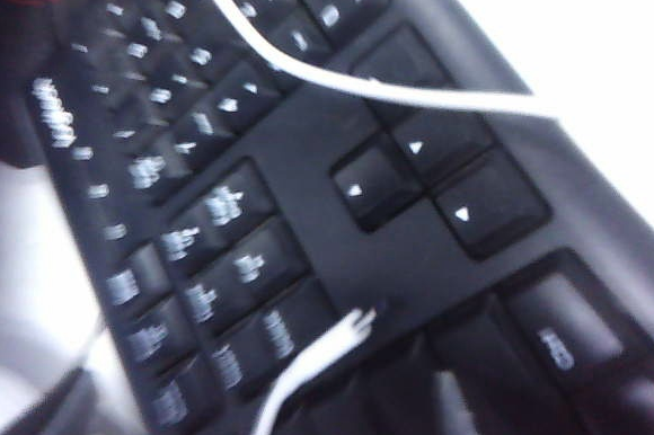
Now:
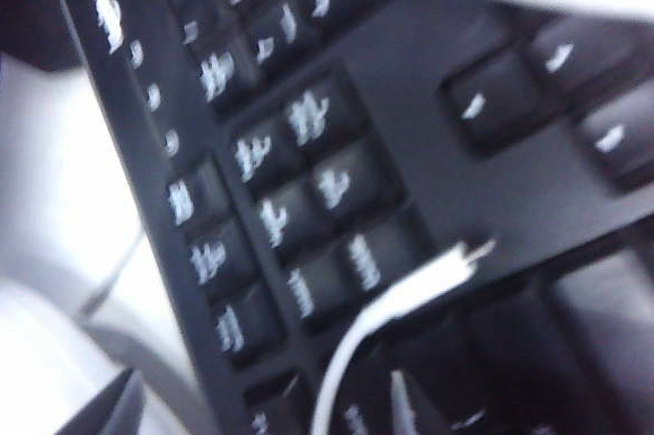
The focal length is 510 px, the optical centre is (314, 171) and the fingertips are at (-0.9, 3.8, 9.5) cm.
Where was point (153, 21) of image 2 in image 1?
[98, 127]
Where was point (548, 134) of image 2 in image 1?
[415, 210]
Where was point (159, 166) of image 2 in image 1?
[109, 252]
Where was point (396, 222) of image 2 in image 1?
[304, 294]
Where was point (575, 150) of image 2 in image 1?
[438, 223]
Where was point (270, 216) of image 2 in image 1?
[201, 292]
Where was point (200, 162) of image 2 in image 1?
[141, 248]
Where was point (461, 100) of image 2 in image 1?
[343, 185]
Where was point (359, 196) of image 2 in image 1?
[272, 271]
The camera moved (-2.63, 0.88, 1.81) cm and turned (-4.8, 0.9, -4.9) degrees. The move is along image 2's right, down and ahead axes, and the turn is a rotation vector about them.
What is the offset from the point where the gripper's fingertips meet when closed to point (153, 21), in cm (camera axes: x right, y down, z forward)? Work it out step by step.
Same point in image 1: (98, 127)
Lens distortion: small
Corrected for the turn = (98, 127) rotated by (4.8, -0.9, 4.9) degrees = (92, 64)
Disparity in x = 92 - 153 = -61 px
Pixels from centre = 92 - 314 = -222 px
Depth = (focal length · move right - pixels from centre · move ahead) / disparity = (510 · (-2.63) - (-222) · 1.81) / (-61) = (-1341.3 - (-401.82)) / (-61) = -939.48 / (-61) = 15.4 cm
Right of the camera = (x - centre x) · depth / focal length = (153 - 314) · 15.4 / 510 = -4.9 cm
Down from the camera = (y - centre y) · depth / focal length = (21 - 171) · 15.4 / 510 = -4.5 cm
From the fingertips = (right, down, depth) - fingertips = (-4.9, -4.5, 15.4) - (-0.9, 3.8, 9.5) = (-4.0, -8.3, 5.9) cm
Would closing now pinch that exact spot? no
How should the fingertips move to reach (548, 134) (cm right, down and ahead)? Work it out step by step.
Same point in image 1: (415, 210)
Lens distortion: small
Corrected for the turn = (415, 210) rotated by (4.8, -0.9, 4.9) degrees = (405, 175)
Disparity in x = 405 - 548 = -143 px
Pixels from centre = 405 - 314 = 91 px
Depth = (focal length · move right - pixels from centre · move ahead) / disparity = (510 · (-2.63) - 91 · 1.81) / (-143) = (-1341.3 - 164.71) / (-143) = -1506.01 / (-143) = 10.5 cm
Right of the camera = (x - centre x) · depth / focal length = (548 - 314) · 10.5 / 510 = 4.8 cm
Down from the camera = (y - centre y) · depth / focal length = (134 - 171) · 10.5 / 510 = -0.8 cm
From the fingertips = (right, down, depth) - fingertips = (4.8, -0.8, 10.5) - (-0.9, 3.8, 9.5) = (5.7, -4.6, 1.0) cm
Would closing now pinch that exact spot? no
